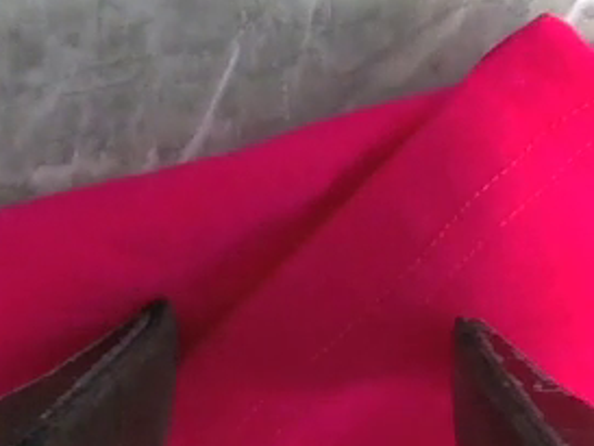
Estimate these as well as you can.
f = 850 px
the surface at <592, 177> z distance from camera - 0.146 metres
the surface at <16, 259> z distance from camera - 0.138 metres
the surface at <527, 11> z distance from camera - 0.153 metres
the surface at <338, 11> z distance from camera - 0.142 metres
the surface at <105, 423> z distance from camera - 0.109 metres
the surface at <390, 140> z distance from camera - 0.148 metres
